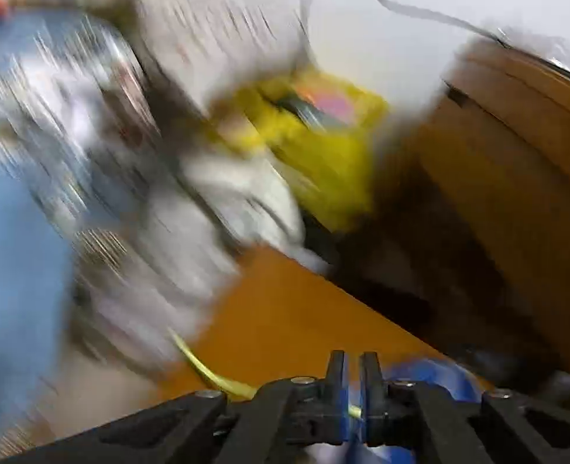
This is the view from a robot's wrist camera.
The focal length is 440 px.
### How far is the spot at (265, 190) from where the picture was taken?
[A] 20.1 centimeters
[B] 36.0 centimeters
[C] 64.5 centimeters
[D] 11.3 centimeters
C

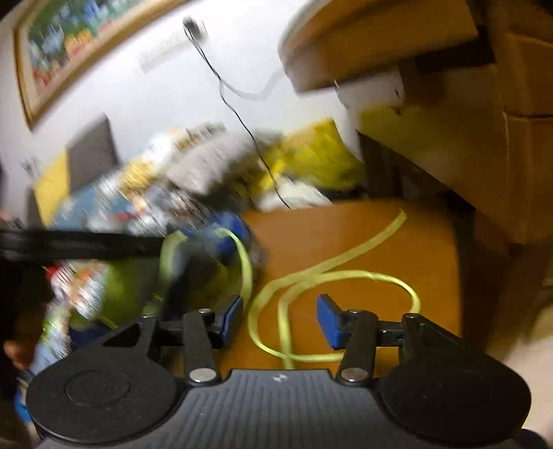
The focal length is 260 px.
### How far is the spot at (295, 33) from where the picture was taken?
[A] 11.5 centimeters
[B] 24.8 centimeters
B

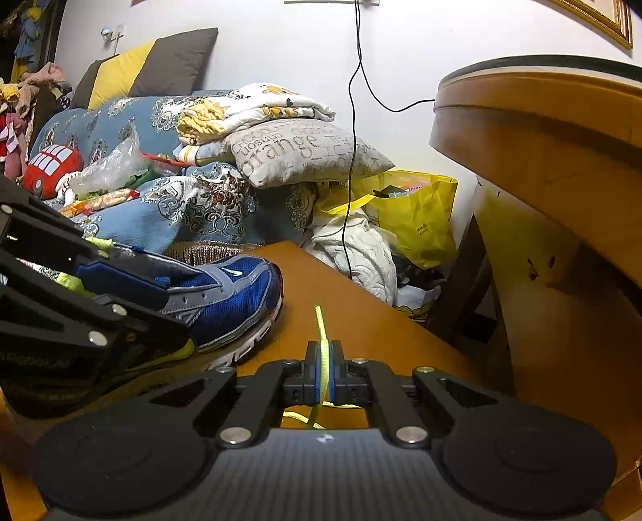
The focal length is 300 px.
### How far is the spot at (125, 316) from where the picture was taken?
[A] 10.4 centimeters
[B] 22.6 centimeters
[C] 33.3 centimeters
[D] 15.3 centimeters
A

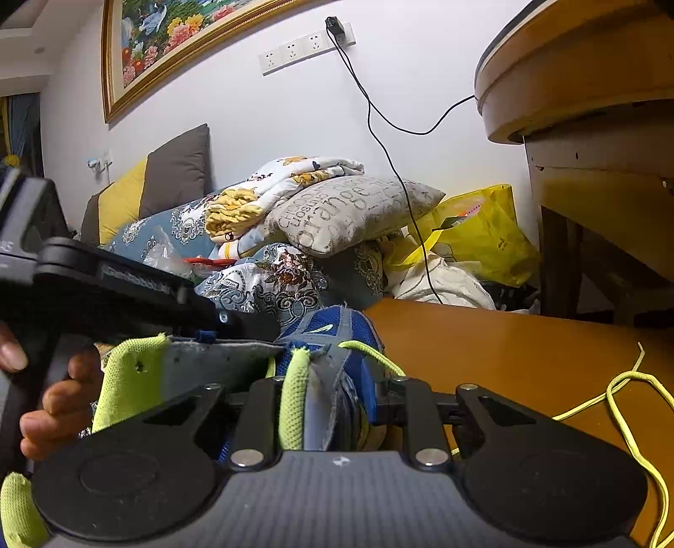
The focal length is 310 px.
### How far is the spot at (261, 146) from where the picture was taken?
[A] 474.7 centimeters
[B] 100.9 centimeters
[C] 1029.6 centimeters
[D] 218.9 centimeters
B

